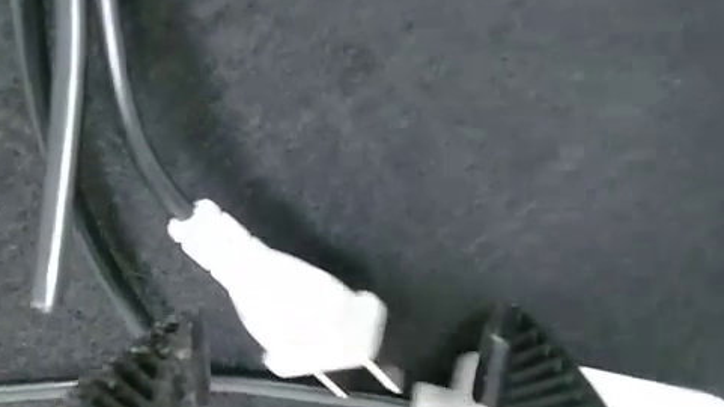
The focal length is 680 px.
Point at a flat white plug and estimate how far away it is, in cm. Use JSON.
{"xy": [279, 296], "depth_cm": 12.5}
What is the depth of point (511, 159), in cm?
11.7
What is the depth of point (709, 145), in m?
0.11
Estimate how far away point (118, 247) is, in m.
0.13
